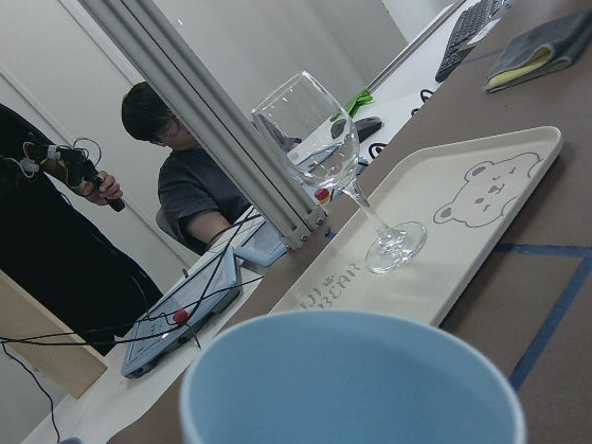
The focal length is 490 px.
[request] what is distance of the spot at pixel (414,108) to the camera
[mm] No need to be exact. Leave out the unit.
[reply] 1109
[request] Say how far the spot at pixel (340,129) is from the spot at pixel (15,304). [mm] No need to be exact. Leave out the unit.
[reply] 905
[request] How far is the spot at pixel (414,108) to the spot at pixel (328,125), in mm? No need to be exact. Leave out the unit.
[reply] 744
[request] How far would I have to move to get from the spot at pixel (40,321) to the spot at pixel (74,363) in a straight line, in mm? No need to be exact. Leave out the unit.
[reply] 118
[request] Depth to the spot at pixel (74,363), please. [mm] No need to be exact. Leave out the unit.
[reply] 1075
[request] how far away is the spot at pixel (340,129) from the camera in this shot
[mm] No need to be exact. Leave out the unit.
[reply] 430
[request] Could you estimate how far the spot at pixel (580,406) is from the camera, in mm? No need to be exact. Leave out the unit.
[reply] 259
